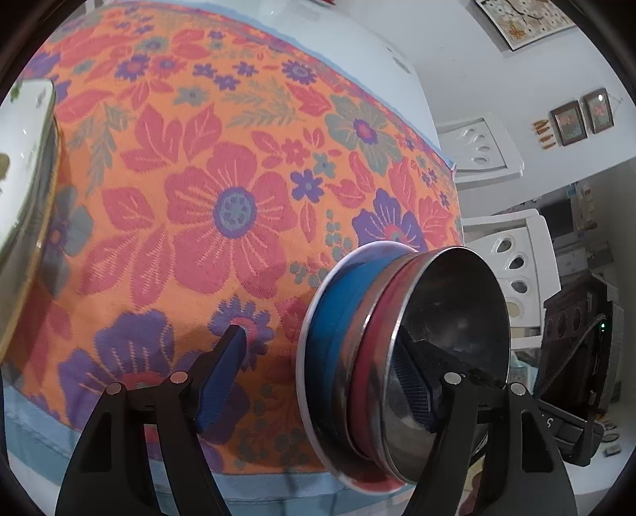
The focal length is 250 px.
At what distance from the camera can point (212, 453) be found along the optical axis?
0.344 feet

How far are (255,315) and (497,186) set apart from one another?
74.8 cm

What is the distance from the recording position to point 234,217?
0.153 meters

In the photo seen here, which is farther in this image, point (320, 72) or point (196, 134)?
point (320, 72)

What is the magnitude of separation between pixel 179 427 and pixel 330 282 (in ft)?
0.283

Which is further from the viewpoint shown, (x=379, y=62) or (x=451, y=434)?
(x=379, y=62)

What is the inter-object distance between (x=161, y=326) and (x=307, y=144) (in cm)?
19.0

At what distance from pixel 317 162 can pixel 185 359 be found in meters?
0.187

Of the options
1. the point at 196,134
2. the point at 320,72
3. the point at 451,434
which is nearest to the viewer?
the point at 451,434

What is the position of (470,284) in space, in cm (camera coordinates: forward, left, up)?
(13.1, -9.8, -1.2)

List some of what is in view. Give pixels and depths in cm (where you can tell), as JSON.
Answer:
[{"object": "steel bowl", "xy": [453, 317], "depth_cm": 14.7}, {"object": "stacked floral plates", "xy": [24, 178]}, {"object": "blue bowl", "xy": [338, 337]}, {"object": "floral tablecloth", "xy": [238, 158], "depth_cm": 16.4}]

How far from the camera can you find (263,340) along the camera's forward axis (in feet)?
0.475

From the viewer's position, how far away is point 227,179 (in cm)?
15.6

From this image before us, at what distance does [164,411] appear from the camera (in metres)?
0.055

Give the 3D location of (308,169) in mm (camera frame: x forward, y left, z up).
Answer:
(199, 6, 82)

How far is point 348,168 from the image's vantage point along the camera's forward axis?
0.228 meters

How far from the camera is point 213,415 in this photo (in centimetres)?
7.0

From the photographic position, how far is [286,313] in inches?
6.20
